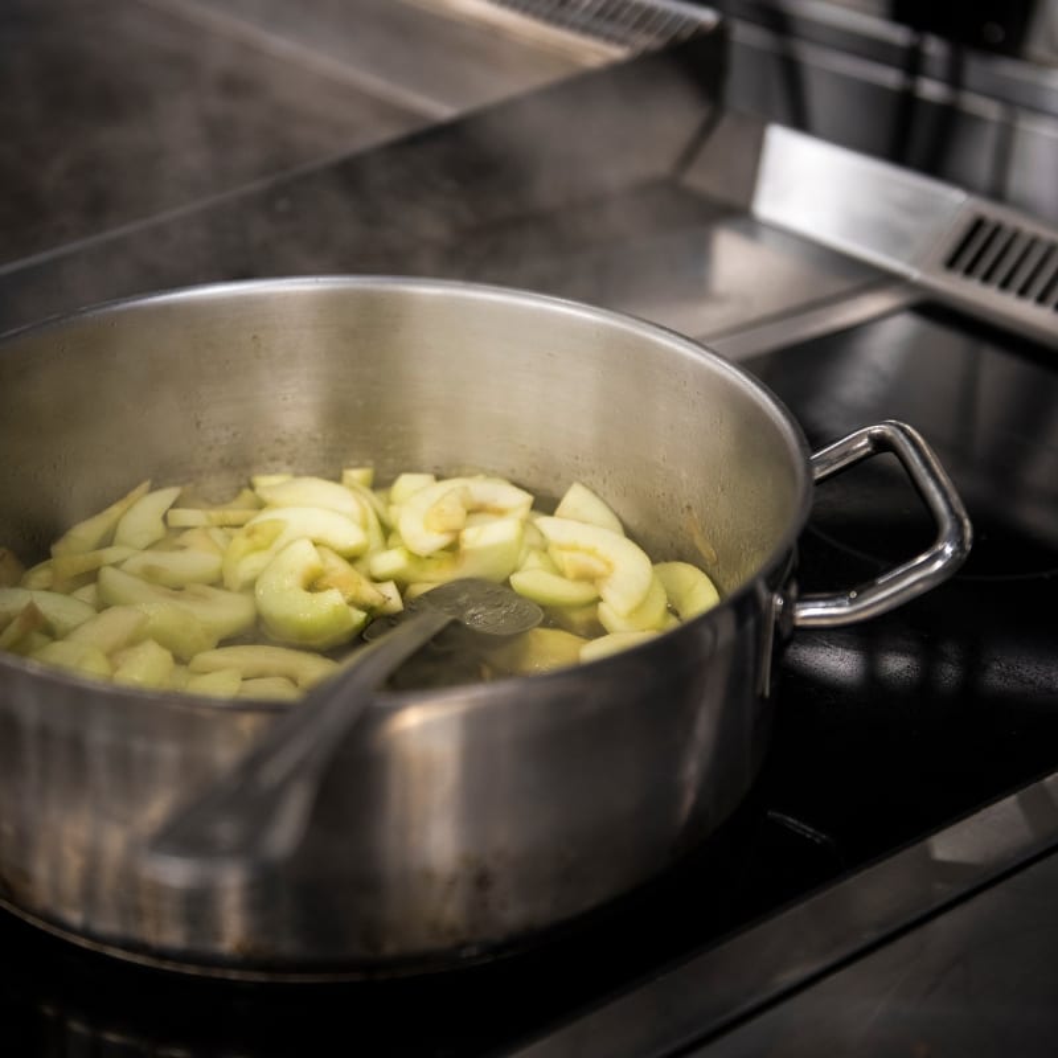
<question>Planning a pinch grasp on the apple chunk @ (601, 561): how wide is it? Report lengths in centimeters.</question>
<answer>Somewhere near 2.8cm.</answer>
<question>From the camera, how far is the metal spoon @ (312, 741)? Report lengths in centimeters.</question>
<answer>About 80.9cm from the camera.</answer>
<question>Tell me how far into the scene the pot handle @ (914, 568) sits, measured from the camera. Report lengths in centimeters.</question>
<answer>Looks like 96.5cm.</answer>
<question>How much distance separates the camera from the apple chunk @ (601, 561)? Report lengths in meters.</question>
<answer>Looks like 1.142m.</answer>
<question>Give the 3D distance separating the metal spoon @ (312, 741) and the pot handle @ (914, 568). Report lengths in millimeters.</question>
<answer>Straight line: 287mm.</answer>
